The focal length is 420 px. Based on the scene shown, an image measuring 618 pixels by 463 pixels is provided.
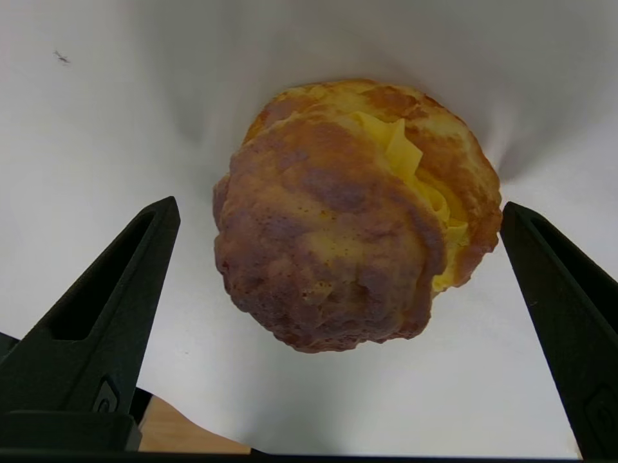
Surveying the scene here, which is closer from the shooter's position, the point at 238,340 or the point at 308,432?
the point at 238,340

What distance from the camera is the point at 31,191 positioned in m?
0.16

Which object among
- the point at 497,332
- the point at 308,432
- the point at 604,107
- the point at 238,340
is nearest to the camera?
the point at 604,107

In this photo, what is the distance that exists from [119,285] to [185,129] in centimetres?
6.7

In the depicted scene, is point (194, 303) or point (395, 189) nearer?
point (395, 189)

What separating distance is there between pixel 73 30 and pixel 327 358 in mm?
173

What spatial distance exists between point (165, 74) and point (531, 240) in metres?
0.11

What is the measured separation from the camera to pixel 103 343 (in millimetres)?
73

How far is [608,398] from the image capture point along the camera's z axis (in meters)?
0.07

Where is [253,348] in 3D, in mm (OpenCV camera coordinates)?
(-29, 60, 215)

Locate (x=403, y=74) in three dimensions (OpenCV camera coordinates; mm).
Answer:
(26, -43, 115)

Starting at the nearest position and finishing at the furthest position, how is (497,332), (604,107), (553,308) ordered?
(553,308) → (604,107) → (497,332)

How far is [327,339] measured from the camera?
9.3cm

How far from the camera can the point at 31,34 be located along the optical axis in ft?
0.39

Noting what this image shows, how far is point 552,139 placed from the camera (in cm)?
12.3

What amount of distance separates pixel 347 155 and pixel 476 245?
4.3 cm

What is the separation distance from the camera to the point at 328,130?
0.08 m

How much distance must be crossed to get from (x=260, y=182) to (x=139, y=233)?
3.6 centimetres

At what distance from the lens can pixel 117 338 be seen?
78 mm

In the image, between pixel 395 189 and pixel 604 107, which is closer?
pixel 395 189

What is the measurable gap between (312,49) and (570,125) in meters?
0.08

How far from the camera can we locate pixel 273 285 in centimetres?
8.8

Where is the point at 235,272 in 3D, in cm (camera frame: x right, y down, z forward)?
(-1.6, 0.9, 9.1)
